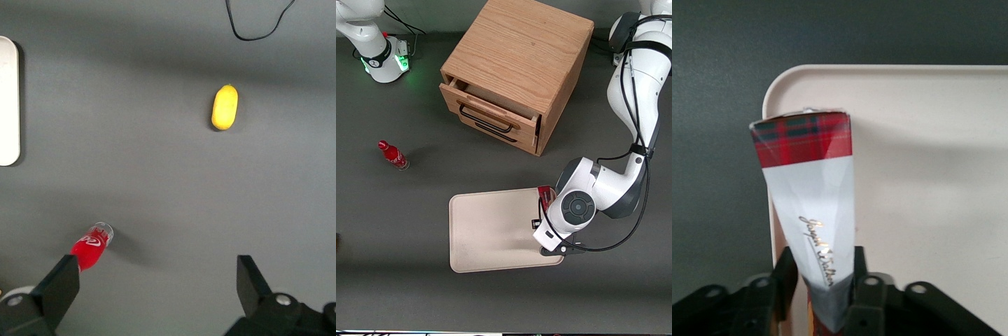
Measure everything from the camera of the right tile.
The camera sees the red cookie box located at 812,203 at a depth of 109 millimeters.
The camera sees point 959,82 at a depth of 207 millimeters.
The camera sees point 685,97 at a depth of 201 millimeters.
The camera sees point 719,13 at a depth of 191 millimeters.
